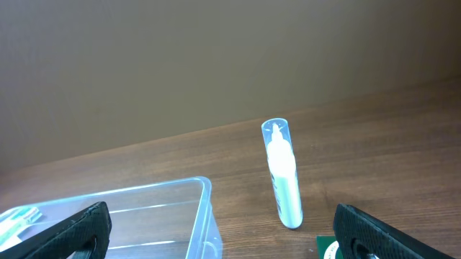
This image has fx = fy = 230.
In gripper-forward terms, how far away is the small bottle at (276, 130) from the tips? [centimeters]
16.5cm.

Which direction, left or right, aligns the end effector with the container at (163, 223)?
Left.

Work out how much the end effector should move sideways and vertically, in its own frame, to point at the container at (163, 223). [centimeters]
9.0cm to the left / 18.0cm down.

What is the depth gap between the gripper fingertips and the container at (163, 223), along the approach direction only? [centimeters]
16.5cm.

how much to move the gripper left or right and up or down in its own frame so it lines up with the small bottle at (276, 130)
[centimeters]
5.2cm to the right / 3.9cm down.

